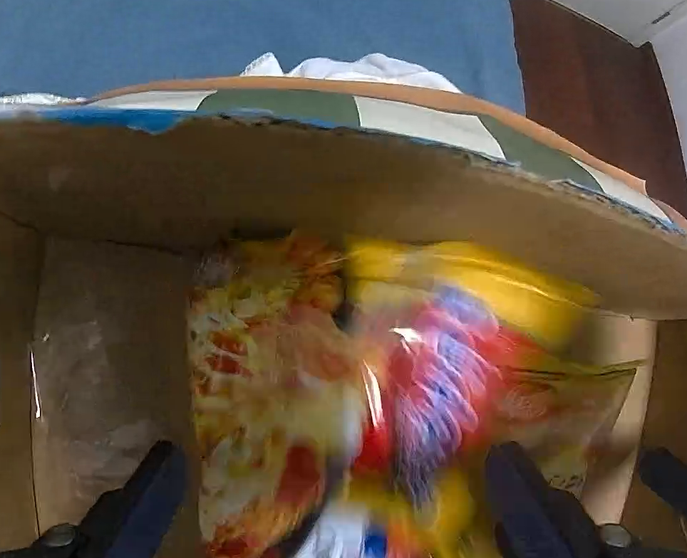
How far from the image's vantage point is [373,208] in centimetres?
11.0

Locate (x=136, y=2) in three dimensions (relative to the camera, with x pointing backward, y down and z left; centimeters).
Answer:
(-52.7, -44.2, 31.4)

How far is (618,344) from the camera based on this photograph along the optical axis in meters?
0.201

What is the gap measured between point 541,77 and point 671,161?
69.5 cm

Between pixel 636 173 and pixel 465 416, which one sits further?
pixel 636 173

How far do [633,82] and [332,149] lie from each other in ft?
6.541

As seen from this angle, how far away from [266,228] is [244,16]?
1.904ft

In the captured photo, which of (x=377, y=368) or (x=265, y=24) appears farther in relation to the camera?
(x=265, y=24)

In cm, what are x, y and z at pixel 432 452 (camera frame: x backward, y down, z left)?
(-13.8, 5.8, -3.1)

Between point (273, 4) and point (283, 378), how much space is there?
630 mm

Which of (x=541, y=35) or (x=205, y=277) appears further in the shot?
(x=541, y=35)

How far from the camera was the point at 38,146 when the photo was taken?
7.4cm

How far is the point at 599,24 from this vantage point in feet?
4.638

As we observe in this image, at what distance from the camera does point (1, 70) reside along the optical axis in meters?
0.470

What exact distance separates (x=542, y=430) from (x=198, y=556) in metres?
0.155

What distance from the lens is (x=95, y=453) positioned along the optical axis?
5.98 inches

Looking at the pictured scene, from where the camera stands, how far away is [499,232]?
0.115 m

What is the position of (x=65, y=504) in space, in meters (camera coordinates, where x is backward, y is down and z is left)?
(-0.145, 0.096, 0.123)

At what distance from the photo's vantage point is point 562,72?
1299 millimetres

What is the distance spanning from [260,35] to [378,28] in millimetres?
179

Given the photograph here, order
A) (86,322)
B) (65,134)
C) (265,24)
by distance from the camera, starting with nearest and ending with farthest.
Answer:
(65,134)
(86,322)
(265,24)

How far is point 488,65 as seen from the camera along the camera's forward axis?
25.26 inches

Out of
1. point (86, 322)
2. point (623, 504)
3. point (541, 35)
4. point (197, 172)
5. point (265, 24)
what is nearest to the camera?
point (197, 172)
